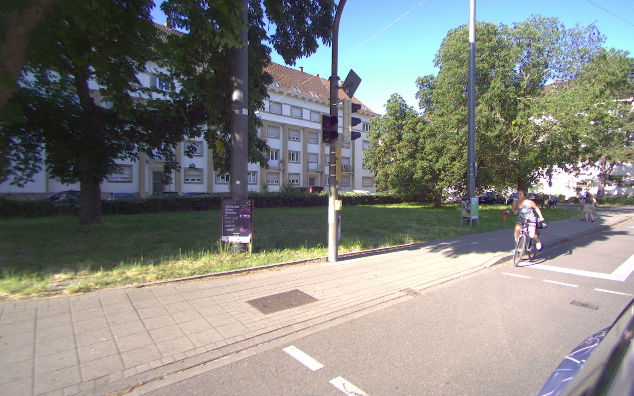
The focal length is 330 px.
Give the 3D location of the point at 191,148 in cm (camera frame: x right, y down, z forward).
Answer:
(-551, -199, 1485)

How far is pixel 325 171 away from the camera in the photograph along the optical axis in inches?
2012

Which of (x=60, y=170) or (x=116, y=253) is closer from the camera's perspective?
(x=116, y=253)

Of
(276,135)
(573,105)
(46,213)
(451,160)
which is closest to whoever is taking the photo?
(46,213)

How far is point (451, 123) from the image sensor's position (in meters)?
28.0

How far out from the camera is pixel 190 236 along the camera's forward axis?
376 inches

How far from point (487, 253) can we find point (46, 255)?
30.8 ft

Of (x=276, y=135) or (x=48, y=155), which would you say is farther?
(x=276, y=135)

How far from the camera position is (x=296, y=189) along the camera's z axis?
26188mm

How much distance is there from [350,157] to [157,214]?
4104 centimetres

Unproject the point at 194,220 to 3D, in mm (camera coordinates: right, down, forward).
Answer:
(-5161, 1116, 14266)

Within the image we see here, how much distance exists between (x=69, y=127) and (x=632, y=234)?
2109 cm

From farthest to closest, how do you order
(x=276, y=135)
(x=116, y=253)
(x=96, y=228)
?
1. (x=276, y=135)
2. (x=96, y=228)
3. (x=116, y=253)

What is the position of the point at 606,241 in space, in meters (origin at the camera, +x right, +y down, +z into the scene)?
(9.32, 1.45, 10.41)

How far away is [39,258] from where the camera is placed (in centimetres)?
611

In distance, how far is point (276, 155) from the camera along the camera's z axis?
4590 centimetres

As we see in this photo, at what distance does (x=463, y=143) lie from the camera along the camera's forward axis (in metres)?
27.2

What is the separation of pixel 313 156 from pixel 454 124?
28012mm

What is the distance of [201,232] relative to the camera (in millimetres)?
10304

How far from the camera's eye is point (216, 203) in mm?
21731

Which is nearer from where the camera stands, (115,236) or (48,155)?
(115,236)

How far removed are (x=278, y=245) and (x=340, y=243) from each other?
4.99 ft

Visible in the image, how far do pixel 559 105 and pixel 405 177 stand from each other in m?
10.3
